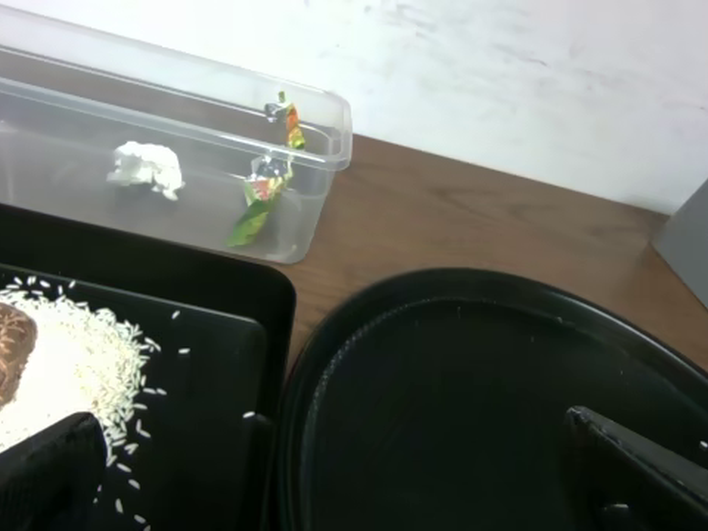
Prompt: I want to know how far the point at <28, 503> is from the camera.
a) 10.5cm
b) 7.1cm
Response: b

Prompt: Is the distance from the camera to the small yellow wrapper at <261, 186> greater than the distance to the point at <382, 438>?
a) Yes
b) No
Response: a

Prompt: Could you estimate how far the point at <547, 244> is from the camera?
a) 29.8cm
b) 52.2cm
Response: b

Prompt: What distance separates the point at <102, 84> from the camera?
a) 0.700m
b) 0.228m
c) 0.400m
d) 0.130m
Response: c

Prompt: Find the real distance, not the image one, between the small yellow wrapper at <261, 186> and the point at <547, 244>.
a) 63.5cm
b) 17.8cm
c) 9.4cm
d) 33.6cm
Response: d

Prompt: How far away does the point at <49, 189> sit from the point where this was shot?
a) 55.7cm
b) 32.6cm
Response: b

